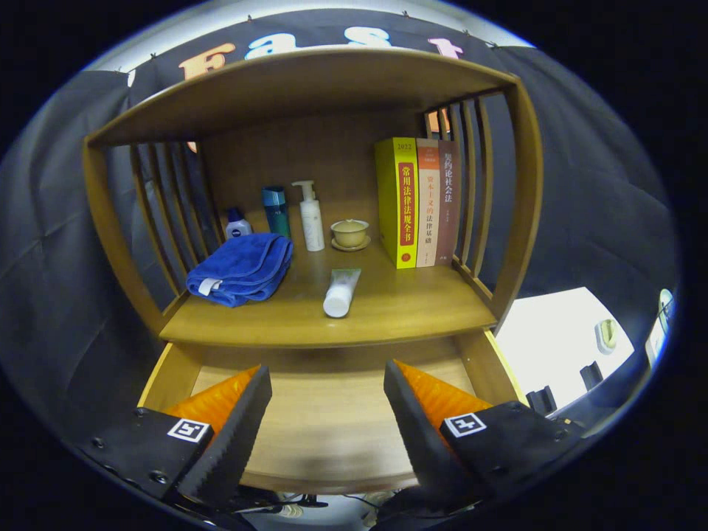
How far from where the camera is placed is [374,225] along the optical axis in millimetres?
551

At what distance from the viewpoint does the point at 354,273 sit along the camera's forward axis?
0.415 metres

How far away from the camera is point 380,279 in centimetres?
42.8

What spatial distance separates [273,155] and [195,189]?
0.199 meters

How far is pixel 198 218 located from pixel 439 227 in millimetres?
499

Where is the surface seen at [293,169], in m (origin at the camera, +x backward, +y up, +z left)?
(-0.464, 0.236, 0.122)

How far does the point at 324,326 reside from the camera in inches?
12.67

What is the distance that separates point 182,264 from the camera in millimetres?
381

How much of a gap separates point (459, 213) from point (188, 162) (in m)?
0.580

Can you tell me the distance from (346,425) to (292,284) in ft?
0.975

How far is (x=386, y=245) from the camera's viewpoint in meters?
0.522

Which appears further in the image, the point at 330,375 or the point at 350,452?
the point at 330,375

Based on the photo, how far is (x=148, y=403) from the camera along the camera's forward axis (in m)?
0.193

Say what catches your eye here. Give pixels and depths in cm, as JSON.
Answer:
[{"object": "teal bottle", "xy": [276, 209], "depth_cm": 50.2}, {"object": "white tube", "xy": [341, 293], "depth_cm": 33.6}, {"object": "folded blue towel", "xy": [243, 268], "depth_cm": 39.2}, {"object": "small blue-capped bottle", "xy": [237, 223], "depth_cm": 51.1}, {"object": "wooden drawer", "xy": [172, 372], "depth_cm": 28.2}, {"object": "countertop", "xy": [409, 310], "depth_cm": 34.7}]

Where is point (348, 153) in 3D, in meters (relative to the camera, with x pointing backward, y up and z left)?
(-0.456, 0.270, 0.005)

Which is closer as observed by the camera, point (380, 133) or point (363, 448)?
point (363, 448)

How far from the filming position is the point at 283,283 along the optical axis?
429 millimetres
